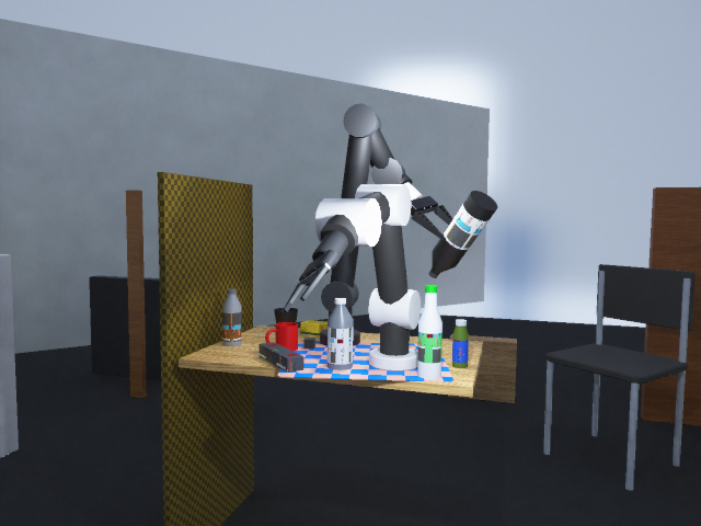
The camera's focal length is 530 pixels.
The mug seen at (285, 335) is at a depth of 1.58 meters.
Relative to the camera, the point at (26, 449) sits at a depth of 2.41 meters.
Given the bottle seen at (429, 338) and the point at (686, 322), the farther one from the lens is the point at (686, 322).
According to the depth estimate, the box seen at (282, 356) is 1.40 meters from the camera.
